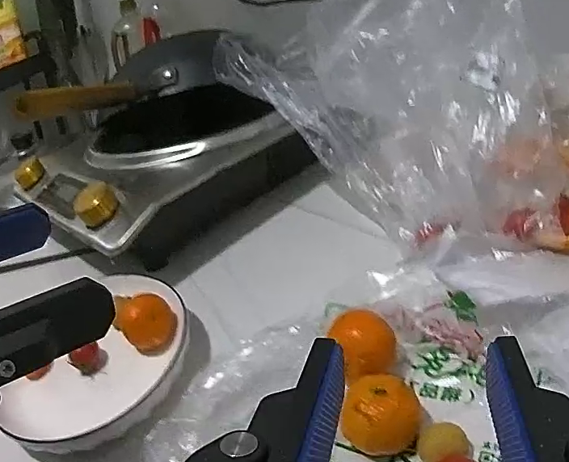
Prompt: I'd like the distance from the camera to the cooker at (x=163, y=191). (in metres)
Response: 0.428 metres

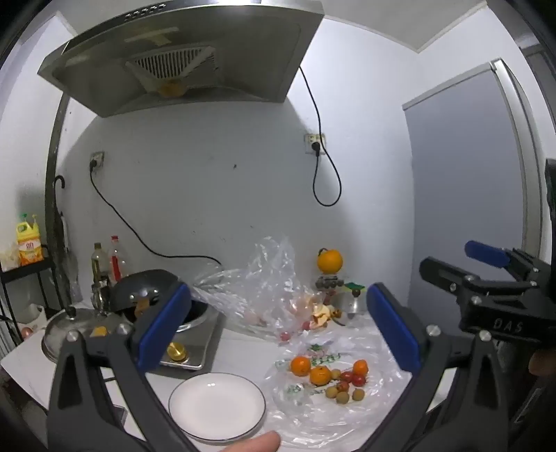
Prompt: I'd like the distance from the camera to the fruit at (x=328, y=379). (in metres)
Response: 0.343 metres

